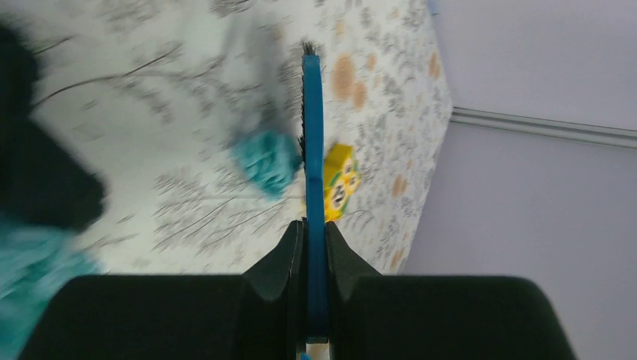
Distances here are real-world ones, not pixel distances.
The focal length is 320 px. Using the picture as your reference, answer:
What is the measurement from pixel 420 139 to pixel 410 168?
5.3 centimetres

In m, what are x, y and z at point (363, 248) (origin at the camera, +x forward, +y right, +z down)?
(0.449, 0.060, 0.091)

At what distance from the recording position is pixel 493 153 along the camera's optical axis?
2.398ft

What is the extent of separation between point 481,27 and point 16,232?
1.721ft

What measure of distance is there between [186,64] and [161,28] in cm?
1.9

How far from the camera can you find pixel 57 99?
117 mm

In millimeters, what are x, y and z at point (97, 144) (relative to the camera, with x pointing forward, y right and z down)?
(131, -92, -16)

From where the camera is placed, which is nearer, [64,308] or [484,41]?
[64,308]

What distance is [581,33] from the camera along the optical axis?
392 mm

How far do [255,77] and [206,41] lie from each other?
40 millimetres

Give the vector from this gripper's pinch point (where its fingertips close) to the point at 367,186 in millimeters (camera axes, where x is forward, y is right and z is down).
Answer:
(255, 62, -15)

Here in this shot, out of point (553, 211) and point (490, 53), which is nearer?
point (490, 53)

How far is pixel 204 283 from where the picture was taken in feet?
0.113

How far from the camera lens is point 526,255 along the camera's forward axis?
67.2 cm

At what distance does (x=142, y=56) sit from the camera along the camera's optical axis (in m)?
0.138

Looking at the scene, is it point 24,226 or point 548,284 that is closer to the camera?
point 24,226

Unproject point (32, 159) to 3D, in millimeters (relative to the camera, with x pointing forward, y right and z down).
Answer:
(108, -98, -8)

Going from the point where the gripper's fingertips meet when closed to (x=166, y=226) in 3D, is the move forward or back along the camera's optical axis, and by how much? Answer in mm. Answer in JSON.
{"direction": "forward", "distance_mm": 21}

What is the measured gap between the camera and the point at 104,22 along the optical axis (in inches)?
4.84

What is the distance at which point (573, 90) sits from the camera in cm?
52.2

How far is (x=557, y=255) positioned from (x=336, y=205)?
59.5 centimetres

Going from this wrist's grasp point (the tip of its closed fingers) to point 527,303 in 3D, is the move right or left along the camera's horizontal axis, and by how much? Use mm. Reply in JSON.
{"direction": "right", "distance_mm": 23}

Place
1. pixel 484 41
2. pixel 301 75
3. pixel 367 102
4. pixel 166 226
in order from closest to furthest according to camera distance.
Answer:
pixel 166 226 < pixel 301 75 < pixel 367 102 < pixel 484 41

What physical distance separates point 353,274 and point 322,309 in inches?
0.86

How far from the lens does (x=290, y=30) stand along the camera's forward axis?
21.3 centimetres

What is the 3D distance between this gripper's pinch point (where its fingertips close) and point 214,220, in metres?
0.079

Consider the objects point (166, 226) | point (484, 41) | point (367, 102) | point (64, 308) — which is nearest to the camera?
point (64, 308)
